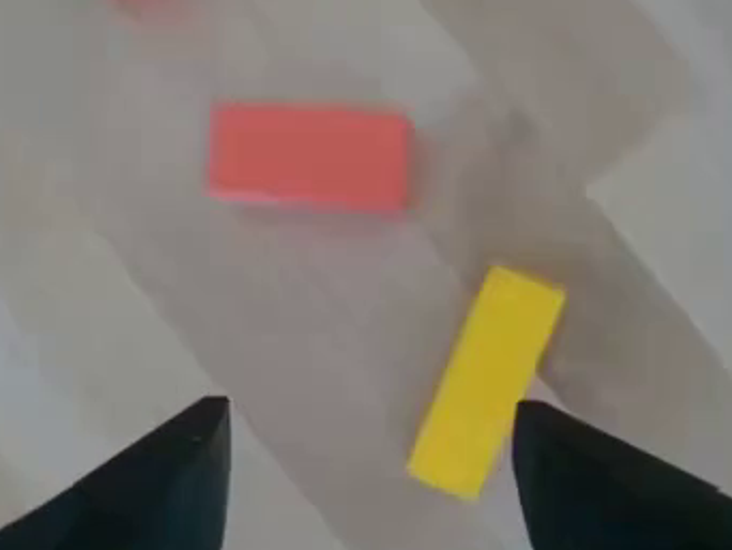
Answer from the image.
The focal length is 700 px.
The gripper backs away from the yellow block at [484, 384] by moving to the left.
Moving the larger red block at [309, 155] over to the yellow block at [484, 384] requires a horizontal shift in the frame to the right.
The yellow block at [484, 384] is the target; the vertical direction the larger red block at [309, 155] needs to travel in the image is down.
